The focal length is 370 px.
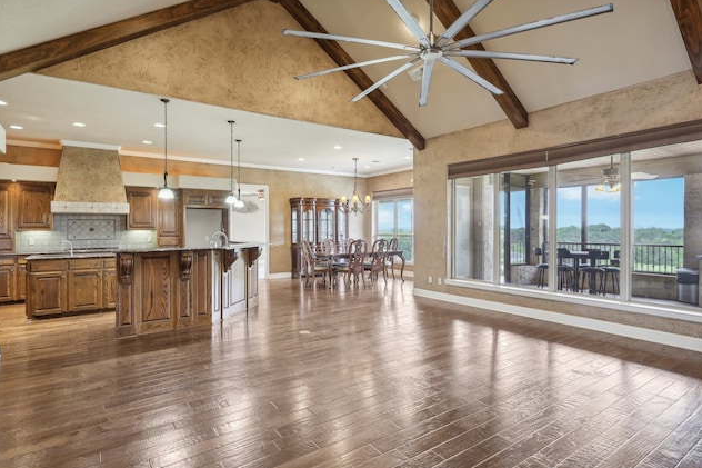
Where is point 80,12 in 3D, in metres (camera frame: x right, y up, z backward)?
(-2.64, 2.16, -3.57)

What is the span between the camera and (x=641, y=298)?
15.3 feet

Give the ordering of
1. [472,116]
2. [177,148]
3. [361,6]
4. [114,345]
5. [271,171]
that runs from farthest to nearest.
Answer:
[271,171] > [177,148] > [472,116] > [361,6] > [114,345]

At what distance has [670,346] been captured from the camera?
13.7 ft

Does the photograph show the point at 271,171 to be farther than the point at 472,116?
Yes

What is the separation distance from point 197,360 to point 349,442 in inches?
83.9

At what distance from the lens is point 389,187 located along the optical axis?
1106 cm

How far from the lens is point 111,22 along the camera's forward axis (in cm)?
407

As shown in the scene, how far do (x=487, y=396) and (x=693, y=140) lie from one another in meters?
3.77

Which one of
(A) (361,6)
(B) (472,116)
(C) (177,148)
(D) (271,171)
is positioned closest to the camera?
(A) (361,6)

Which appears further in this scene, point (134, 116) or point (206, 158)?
point (206, 158)

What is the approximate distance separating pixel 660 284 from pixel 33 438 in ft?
21.0

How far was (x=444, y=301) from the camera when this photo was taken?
6760mm

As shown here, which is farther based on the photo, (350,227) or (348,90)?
(350,227)

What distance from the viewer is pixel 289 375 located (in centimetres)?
335

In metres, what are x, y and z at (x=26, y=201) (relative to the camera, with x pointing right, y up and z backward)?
(-6.15, 0.61, -6.94)

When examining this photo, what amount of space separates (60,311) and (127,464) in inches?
188

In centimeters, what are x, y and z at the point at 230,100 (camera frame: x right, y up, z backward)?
(-171, 189, -517)

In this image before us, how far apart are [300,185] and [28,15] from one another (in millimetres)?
7676

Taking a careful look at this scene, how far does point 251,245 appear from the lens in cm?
578

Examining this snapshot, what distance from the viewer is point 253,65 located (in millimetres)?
5344

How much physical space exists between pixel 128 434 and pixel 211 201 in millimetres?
7034

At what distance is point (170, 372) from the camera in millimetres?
3422
